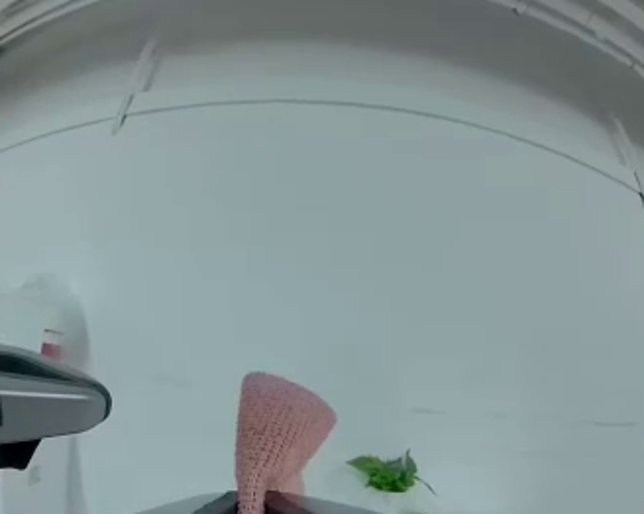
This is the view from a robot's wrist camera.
Question: Where along the depth axis is the pink cloth, counting from the camera in m? Leave out the unit.
Answer: 0.089

